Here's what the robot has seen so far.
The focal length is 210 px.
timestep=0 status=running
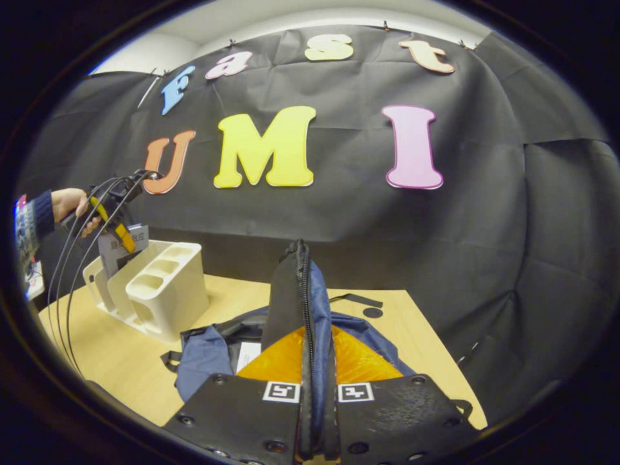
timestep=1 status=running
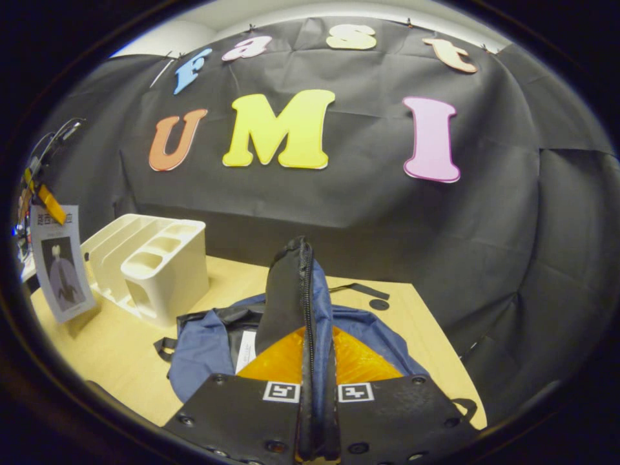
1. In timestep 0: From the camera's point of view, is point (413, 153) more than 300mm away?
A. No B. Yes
B
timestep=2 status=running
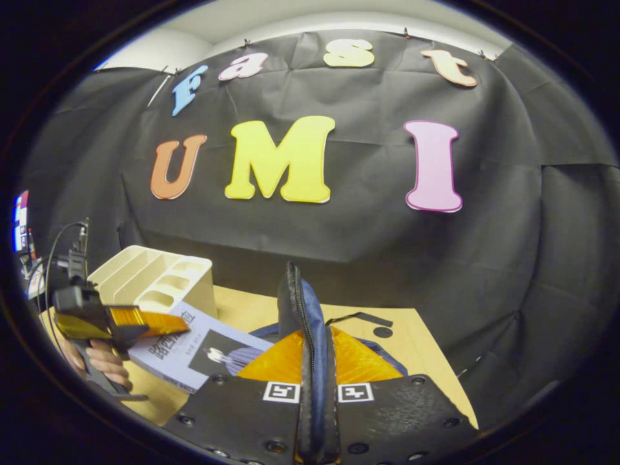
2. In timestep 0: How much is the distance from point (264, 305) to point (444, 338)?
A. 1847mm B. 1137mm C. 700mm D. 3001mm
C
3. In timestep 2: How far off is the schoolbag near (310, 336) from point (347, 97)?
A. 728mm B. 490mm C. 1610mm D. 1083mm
A
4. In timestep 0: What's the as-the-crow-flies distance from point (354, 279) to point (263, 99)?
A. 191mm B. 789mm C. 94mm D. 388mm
B
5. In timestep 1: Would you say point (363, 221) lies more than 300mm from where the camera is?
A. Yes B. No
A
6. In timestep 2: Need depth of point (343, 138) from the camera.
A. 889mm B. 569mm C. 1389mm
B
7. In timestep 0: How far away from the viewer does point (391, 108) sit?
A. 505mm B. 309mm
A
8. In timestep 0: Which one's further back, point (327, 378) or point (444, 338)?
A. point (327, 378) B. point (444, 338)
B
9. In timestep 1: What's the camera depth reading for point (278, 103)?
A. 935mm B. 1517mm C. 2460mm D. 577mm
D
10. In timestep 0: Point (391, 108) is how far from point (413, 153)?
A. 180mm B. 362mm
A
